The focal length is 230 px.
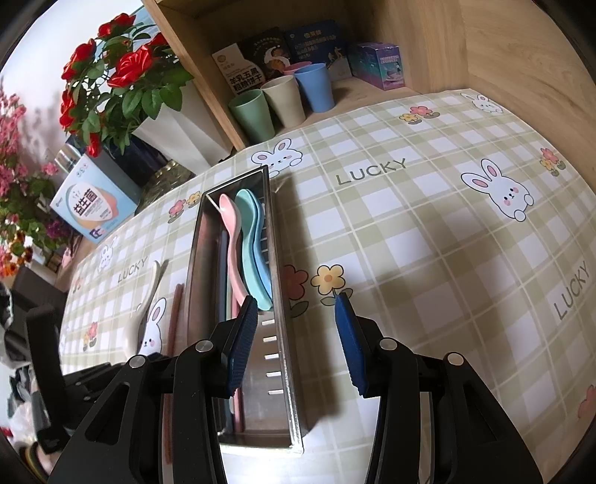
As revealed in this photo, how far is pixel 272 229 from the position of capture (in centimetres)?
20.5

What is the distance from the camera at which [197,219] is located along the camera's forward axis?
25.4 cm

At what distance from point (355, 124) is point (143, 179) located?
24.65 inches

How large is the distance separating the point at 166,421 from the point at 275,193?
30.9 cm

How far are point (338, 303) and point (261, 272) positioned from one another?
10.7 centimetres

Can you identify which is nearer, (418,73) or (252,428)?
(252,428)

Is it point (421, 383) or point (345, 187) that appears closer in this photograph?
point (421, 383)

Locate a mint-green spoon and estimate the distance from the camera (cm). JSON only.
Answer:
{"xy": [248, 246], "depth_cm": 22.6}

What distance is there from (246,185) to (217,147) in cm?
21.3

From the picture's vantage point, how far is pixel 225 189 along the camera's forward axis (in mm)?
280

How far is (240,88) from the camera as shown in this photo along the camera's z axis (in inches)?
18.28

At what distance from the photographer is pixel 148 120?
29.7 cm

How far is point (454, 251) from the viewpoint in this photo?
17.1cm

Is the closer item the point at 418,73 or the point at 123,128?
the point at 123,128

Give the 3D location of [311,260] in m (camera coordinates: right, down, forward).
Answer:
(0.017, 0.013, 0.221)

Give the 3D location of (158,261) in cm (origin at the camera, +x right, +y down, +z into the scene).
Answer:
(-20.9, 2.2, 31.3)

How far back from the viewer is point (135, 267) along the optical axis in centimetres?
33.4

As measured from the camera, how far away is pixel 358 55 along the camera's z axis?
0.424 meters
